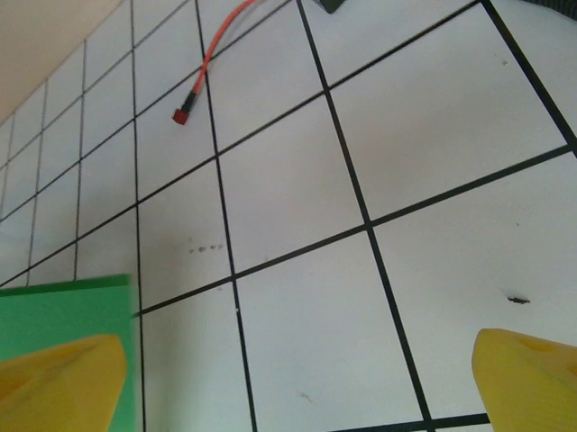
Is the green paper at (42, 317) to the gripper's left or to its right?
Should be left.

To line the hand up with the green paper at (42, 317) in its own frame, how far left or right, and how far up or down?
Shift 134 mm left and 58 mm down.

